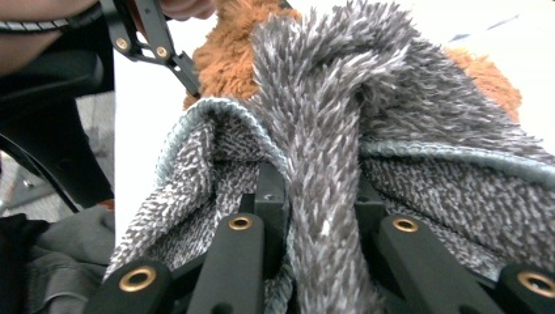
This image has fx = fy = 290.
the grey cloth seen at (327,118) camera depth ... 8.0 centimeters.
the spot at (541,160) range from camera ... 8.6 centimeters.
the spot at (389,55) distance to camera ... 8.4 centimeters.
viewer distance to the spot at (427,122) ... 9.3 centimeters.
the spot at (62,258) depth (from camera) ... 29.5 centimeters.
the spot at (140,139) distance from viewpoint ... 30.4 centimeters.
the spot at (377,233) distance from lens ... 7.4 centimeters.
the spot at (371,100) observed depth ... 8.7 centimeters.
